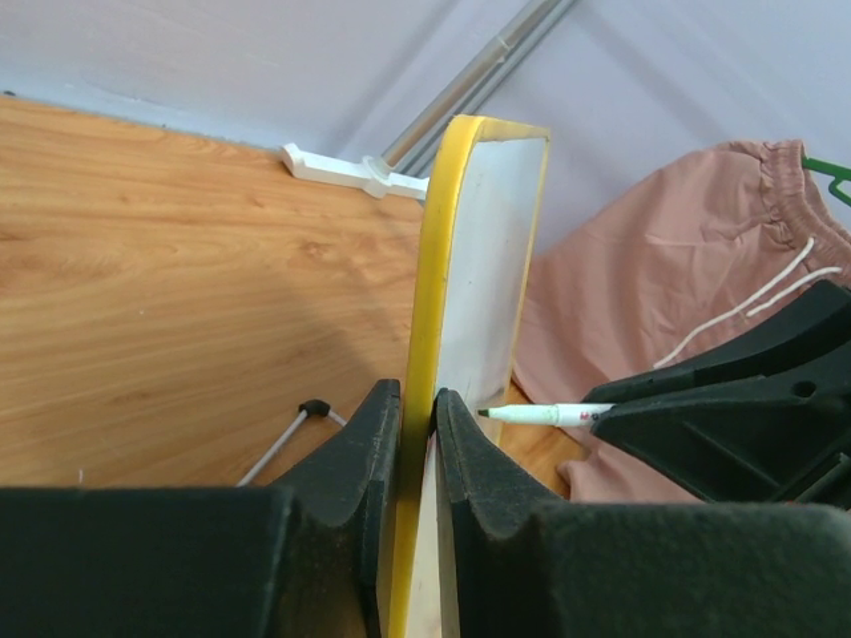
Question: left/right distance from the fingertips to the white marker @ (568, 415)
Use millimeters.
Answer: 62 mm to the right.

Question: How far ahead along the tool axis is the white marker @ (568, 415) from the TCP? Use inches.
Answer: 2 in.

